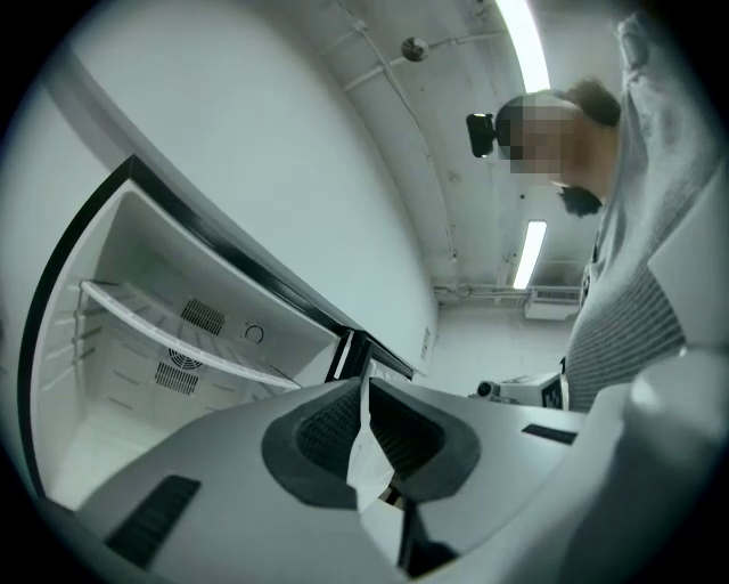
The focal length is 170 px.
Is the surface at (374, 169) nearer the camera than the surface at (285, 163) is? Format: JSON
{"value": false}
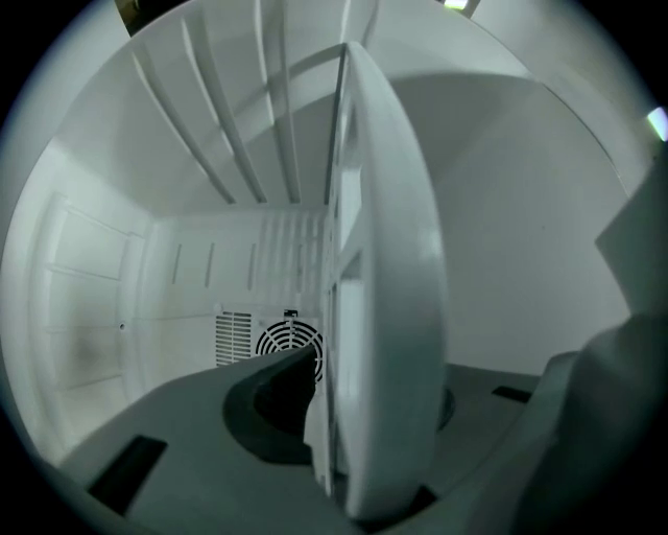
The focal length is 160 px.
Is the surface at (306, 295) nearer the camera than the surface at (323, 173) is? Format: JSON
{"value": false}
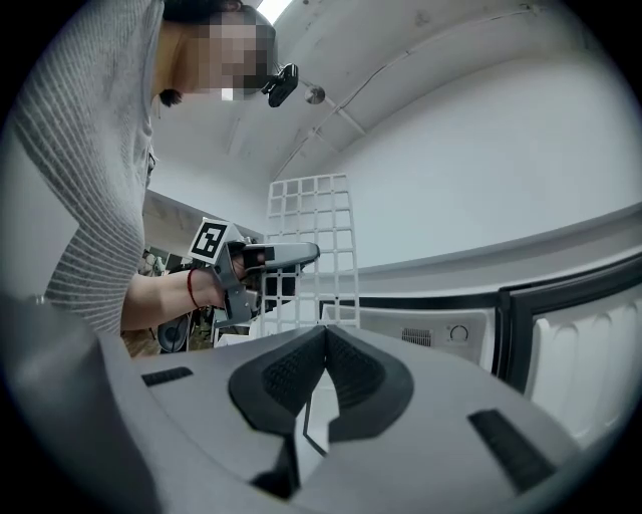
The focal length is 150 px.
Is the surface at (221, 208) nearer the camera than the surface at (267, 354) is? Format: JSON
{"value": false}
